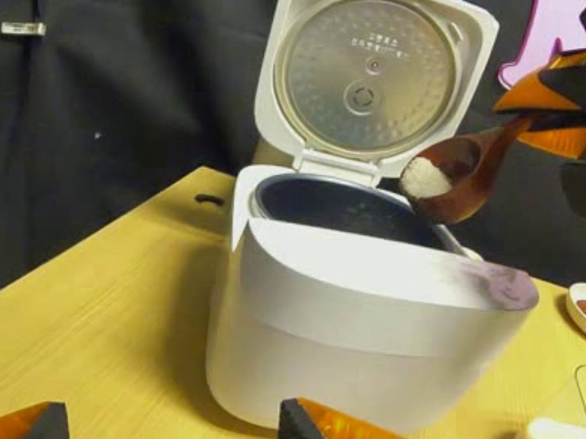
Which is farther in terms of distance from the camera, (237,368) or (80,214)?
(80,214)

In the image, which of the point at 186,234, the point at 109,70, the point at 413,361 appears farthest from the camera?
the point at 109,70

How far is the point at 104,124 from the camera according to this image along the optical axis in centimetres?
88.1

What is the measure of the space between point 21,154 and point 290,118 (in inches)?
25.01

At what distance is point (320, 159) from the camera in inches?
21.85

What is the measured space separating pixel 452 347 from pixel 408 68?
1.118 ft

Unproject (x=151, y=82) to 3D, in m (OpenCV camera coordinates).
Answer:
(-0.260, -0.297, 0.850)

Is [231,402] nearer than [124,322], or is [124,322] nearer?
[231,402]

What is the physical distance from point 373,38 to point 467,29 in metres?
0.11

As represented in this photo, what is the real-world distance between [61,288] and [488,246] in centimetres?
79.2

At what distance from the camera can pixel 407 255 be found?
0.32 m

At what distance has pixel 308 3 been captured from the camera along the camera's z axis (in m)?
0.45

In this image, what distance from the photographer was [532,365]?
55.7cm

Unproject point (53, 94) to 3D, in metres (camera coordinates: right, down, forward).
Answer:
(-0.457, -0.279, 0.824)

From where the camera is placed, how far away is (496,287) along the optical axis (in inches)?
12.56

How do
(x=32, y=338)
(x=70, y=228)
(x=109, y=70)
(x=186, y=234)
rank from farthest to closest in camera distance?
(x=70, y=228)
(x=109, y=70)
(x=186, y=234)
(x=32, y=338)

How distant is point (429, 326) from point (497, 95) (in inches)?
26.99

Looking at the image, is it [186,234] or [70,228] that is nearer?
[186,234]

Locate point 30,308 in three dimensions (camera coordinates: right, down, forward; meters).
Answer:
(-0.240, 0.100, 0.397)

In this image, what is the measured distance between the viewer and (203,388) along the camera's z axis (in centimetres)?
38.6

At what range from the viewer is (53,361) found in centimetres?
34.9

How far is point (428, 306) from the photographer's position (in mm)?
290

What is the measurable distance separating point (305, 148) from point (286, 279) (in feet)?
0.98
